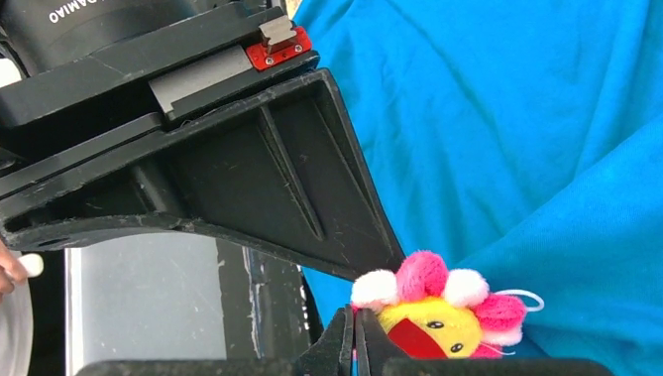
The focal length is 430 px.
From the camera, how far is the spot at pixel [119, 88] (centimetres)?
~11.7 cm
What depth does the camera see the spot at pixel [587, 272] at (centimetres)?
~19.6 cm
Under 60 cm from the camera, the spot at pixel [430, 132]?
yes
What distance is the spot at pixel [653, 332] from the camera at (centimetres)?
~17.8 cm
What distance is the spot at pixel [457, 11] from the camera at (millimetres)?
~269 mm
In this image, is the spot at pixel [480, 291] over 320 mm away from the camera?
no
